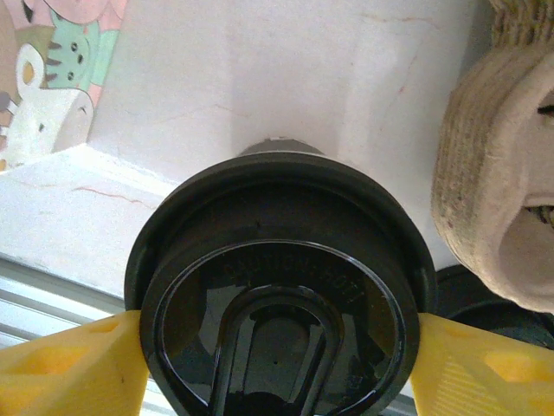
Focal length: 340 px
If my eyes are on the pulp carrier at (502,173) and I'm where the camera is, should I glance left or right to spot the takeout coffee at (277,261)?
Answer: left
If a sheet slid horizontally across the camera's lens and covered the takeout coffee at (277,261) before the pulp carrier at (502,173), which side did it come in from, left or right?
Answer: left
